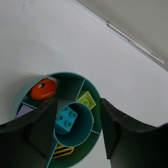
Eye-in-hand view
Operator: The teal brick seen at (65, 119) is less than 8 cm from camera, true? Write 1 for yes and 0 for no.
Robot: 0
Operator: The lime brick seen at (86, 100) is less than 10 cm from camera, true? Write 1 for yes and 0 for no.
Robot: 0
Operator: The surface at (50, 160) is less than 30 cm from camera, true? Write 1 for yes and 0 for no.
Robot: 1
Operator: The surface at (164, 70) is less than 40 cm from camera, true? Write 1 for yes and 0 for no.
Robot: 0
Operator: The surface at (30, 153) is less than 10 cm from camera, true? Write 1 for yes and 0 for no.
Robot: 1
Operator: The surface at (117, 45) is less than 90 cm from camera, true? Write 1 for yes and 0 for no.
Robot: 1
